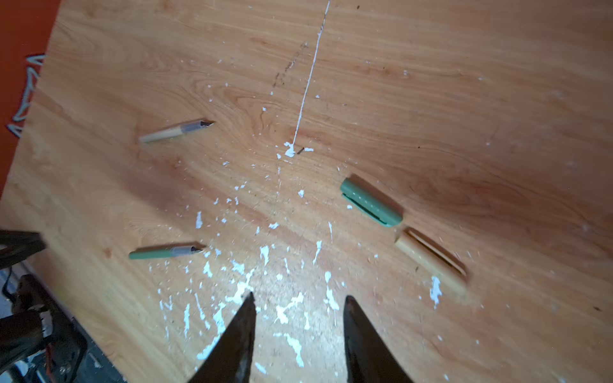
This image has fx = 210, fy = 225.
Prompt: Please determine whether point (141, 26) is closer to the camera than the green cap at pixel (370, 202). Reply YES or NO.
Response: NO

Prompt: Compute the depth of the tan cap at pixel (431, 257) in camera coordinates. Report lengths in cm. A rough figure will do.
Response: Around 17 cm.

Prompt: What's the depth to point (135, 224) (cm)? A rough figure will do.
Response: 30 cm from the camera.

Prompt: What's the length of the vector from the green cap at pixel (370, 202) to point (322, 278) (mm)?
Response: That's roughly 83 mm.

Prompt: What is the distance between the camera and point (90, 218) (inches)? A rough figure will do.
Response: 13 in.

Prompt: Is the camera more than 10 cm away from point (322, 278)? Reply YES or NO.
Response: YES

